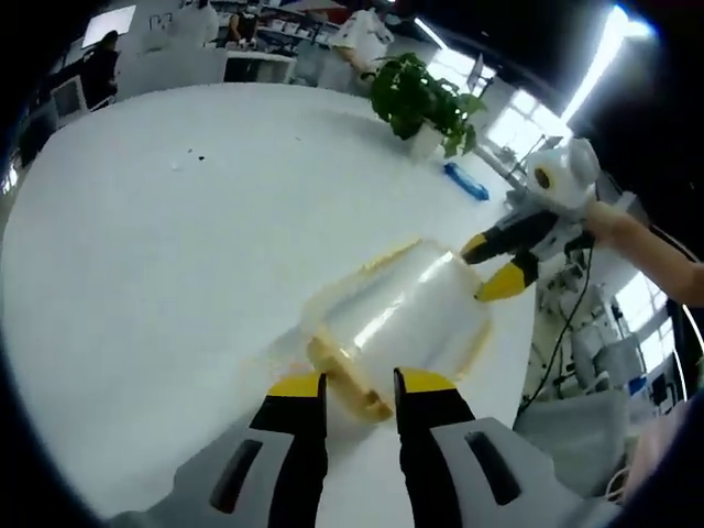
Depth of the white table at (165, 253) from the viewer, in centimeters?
Roughly 17.0 cm from the viewpoint.

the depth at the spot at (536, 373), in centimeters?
143.1 cm.

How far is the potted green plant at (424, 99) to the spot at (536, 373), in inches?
Close to 85.5 in.

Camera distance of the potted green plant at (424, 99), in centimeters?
The depth is 46.0 cm.

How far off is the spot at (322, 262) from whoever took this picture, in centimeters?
25.0 cm, roughly.

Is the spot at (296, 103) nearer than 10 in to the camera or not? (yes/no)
No

